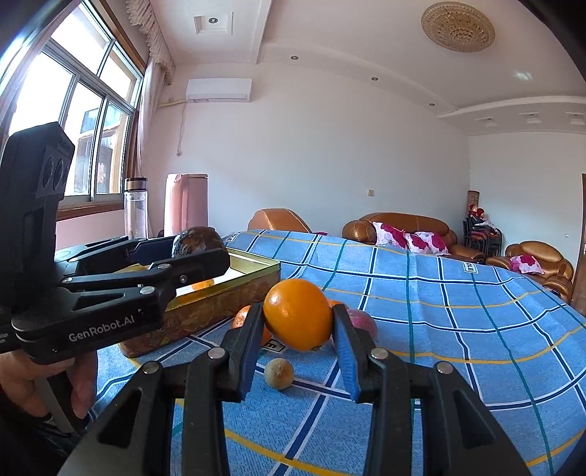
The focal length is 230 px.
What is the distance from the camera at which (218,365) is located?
7.0 centimetres

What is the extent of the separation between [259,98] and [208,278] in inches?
114.24

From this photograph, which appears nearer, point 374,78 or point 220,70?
point 220,70

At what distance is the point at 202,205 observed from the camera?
0.576 metres

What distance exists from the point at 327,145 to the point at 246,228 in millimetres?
1483

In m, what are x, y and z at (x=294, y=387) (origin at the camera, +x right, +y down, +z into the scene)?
(-0.001, 0.120, 0.174)

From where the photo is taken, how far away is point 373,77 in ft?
7.657

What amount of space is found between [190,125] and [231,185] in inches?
37.33

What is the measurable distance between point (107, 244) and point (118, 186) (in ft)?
7.844

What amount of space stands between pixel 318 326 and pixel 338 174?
9.576 feet

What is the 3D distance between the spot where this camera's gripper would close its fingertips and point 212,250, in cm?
6.6

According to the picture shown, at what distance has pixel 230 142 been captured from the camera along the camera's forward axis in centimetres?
236.6

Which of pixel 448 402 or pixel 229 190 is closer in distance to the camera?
pixel 448 402

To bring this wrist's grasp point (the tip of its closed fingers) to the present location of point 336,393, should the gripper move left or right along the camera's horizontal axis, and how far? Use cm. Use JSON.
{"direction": "right", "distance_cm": 3.5}

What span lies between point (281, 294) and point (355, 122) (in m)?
3.217

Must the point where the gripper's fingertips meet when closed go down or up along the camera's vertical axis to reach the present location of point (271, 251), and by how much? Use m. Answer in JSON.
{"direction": "up", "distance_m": 0.038}

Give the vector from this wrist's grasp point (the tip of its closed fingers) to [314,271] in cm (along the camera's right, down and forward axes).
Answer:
(4.0, 0.6, 34.8)

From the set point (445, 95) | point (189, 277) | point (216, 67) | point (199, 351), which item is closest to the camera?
point (189, 277)

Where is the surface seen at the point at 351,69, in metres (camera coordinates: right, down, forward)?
(0.748, -2.474, 2.221)

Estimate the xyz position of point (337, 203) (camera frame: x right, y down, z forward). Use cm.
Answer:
(54.0, -63.4, 285.4)

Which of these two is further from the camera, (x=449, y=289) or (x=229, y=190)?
(x=229, y=190)

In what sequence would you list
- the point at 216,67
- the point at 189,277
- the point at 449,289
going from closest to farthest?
the point at 189,277 < the point at 449,289 < the point at 216,67

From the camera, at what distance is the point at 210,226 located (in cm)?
255.6

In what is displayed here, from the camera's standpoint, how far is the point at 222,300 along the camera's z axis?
27.6 cm

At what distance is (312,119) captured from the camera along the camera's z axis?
8.243 ft

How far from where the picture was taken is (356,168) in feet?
9.202

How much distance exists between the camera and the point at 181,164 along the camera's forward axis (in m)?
2.280
